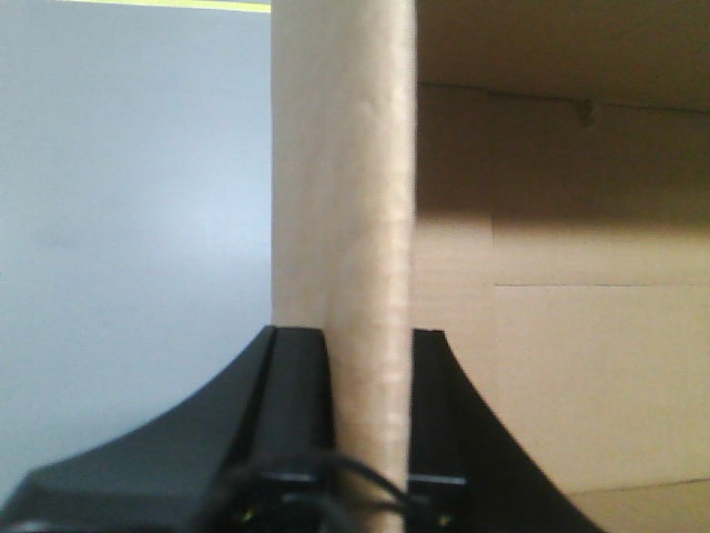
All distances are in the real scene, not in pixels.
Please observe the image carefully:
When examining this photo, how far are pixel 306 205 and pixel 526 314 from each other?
24.8 cm

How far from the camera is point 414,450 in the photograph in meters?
0.076

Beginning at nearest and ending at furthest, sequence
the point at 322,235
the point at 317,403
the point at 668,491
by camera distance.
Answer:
the point at 317,403
the point at 322,235
the point at 668,491

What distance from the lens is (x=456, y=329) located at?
1.089 ft

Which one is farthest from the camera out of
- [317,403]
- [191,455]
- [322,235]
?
[322,235]

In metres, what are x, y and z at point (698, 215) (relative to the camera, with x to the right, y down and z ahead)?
(0.253, -0.016, 0.388)

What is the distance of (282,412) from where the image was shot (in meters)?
0.084

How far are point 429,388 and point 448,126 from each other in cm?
28.4

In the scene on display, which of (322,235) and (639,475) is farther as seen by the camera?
(639,475)

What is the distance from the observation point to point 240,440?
2.88 inches

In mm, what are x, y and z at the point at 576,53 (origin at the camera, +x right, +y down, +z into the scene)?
(132, -103, 307)

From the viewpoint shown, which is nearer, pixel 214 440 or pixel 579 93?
pixel 214 440

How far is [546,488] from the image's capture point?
70 millimetres

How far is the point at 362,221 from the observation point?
3.69 inches

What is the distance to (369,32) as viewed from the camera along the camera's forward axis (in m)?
0.098

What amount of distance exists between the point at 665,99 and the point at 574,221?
0.112 metres

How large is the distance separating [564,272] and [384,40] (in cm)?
30.3

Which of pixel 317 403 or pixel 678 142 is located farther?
pixel 678 142

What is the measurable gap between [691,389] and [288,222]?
0.337m

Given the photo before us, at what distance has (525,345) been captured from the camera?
0.340 m

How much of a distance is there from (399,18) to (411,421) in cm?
6.5

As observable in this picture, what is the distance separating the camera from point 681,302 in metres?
0.377

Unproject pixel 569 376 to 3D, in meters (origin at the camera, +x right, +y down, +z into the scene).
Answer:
(0.145, 0.087, 0.345)
